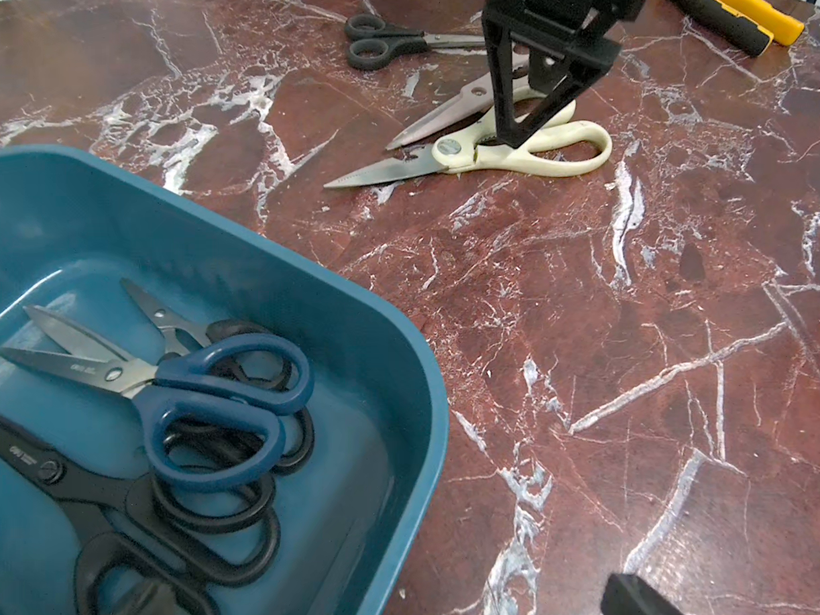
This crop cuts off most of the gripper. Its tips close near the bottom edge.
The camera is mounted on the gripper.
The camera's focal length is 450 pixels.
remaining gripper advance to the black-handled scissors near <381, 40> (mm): 366
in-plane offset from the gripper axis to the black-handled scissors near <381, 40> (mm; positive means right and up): [-4, 124]
